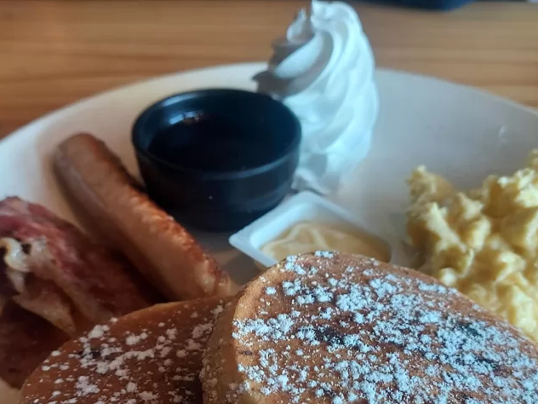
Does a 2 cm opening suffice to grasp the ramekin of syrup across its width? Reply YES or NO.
NO.
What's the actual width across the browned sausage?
Just about 1.9 cm.
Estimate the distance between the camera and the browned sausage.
About 32.8 cm.
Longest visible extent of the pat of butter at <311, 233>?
Looks like 5.7 cm.
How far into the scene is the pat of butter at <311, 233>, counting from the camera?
That's 34.3 cm.
